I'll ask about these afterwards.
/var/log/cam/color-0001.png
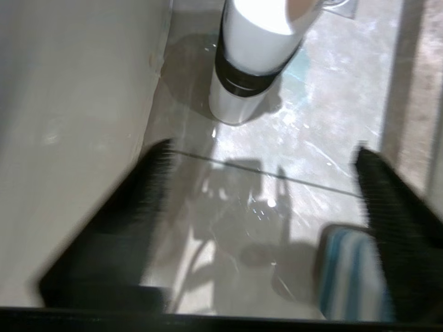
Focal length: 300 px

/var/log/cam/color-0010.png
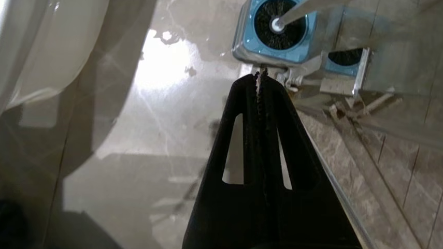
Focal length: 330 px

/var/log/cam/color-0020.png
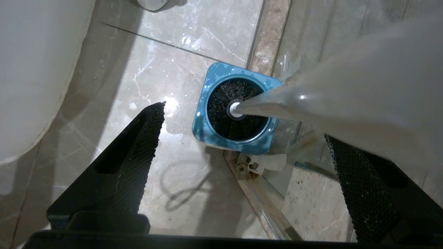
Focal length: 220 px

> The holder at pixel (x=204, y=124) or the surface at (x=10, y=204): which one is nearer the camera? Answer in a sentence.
The holder at pixel (x=204, y=124) is nearer.
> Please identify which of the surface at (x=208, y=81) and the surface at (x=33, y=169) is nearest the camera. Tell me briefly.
The surface at (x=208, y=81), I think.
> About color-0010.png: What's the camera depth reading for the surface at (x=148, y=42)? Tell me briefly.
Close to 639 mm.
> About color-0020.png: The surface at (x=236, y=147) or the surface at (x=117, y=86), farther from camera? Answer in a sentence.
My answer is the surface at (x=117, y=86).
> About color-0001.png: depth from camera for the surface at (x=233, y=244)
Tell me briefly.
381 mm or so.
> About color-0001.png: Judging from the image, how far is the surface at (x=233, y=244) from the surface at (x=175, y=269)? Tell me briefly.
approx 79 mm
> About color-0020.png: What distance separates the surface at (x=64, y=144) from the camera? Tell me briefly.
Looks like 421 mm.
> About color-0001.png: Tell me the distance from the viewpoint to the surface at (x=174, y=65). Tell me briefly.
Somewhere near 388 mm.
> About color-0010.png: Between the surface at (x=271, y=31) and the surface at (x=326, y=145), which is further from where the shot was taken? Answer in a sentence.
The surface at (x=326, y=145) is more distant.
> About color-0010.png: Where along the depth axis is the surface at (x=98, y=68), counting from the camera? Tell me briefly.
About 634 mm.
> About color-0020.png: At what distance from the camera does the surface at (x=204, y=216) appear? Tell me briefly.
Depth: 470 mm.
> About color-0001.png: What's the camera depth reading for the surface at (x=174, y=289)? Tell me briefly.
372 mm or so.
